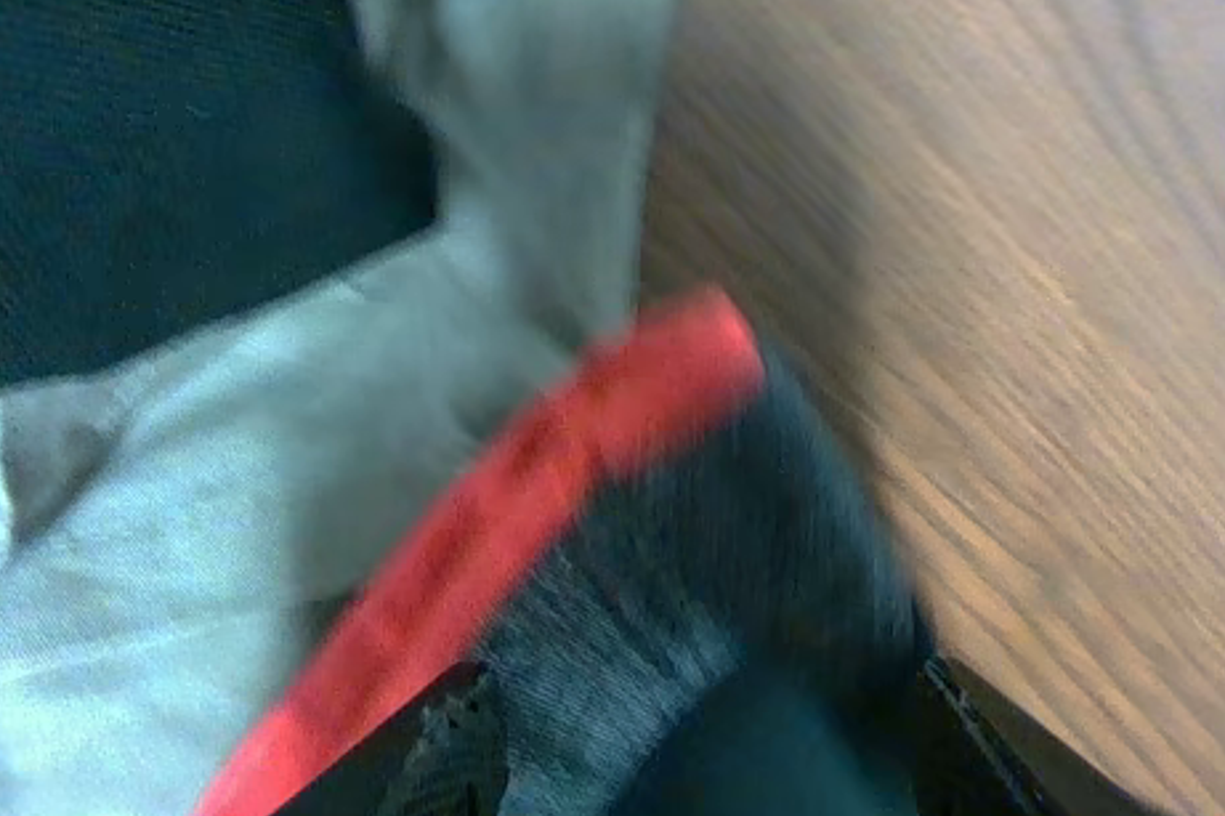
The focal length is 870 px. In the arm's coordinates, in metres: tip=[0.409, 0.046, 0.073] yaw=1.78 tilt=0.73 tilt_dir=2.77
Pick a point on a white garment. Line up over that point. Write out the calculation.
White garment: pixel (128, 522)
Where the gripper would land: (514, 622)
Offset right in the image ≈ -0.061 m
Offset up in the image ≈ 0.019 m
Image right, in the arm's axes = (cos(yaw), sin(yaw)) = (cos(1.78), sin(1.78)) = (-0.208, 0.978)
Image up, in the arm's axes = (-sin(yaw), cos(yaw)) = (-0.978, -0.208)
Move = offset right × image right + offset up × image up = -0.061 × (-0.208, 0.978) + 0.019 × (-0.978, -0.208) = (-0.006, -0.064) m
Target = tip + move = (0.409, 0.046) + (-0.006, -0.064) = (0.403, -0.018) m
Length of the move = √((-0.006)² + (-0.064)²) = 0.064 m
Lined up before the move (within 0.02 m)? 0.064 ≥ 0.02, so no
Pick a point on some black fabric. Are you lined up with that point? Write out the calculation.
Black fabric: pixel (139, 155)
Where the gripper would land: (514, 622)
Offset right in the image ≈ -0.057 m
Offset up in the image ≈ 0.053 m
Image right, in the arm's axes = (cos(yaw), sin(yaw)) = (cos(1.78), sin(1.78)) = (-0.208, 0.978)
Image up, in the arm's axes = (-sin(yaw), cos(yaw)) = (-0.978, -0.208)
Move = offset right × image right + offset up × image up = -0.057 × (-0.208, 0.978) + 0.053 × (-0.978, -0.208) = (-0.040, -0.067) m
Target = tip + move = (0.409, 0.046) + (-0.040, -0.067) = (0.369, -0.021) m
Length of the move = √((-0.040)² + (-0.067)²) = 0.078 m
Lined up (within 0.02 m)? 0.078 ≥ 0.02, so no
